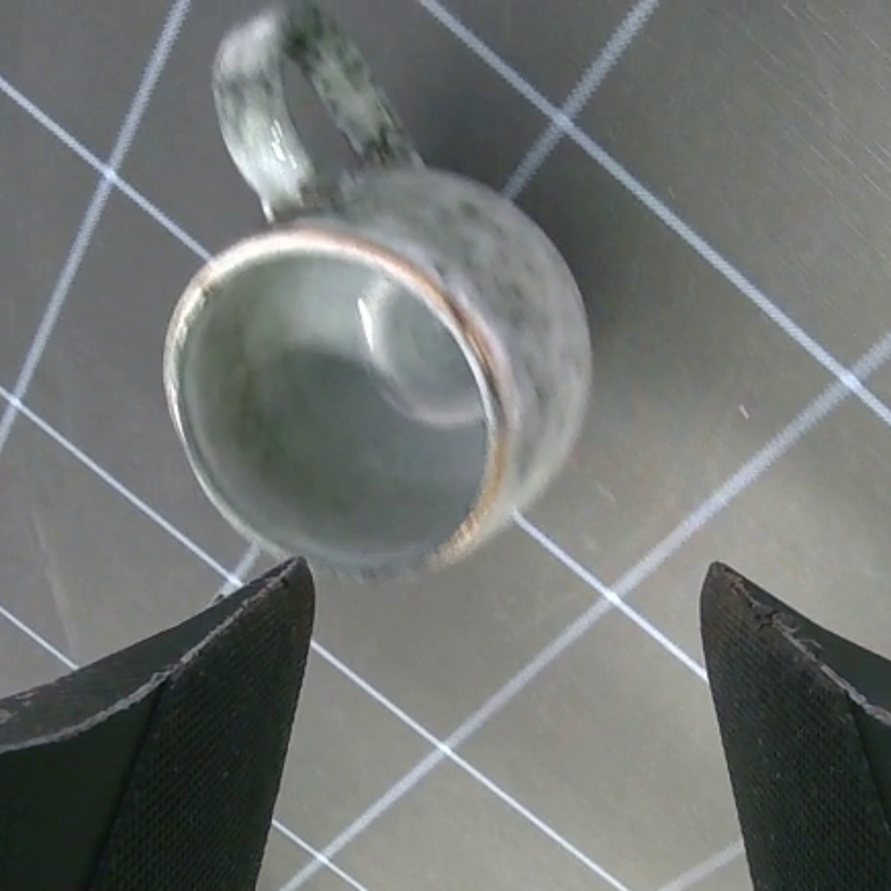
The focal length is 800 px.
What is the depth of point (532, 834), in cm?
33.0
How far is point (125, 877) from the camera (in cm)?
8.0
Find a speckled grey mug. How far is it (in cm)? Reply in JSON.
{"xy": [379, 358], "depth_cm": 25.8}
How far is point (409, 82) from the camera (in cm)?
22.2
